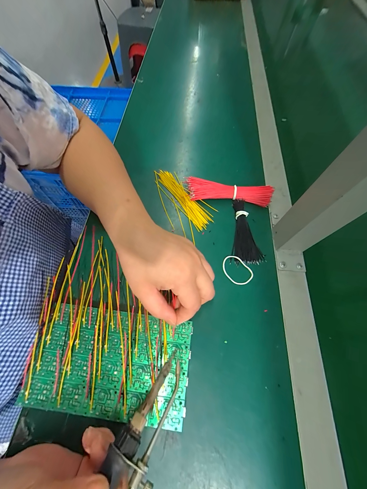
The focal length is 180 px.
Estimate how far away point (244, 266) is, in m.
0.258
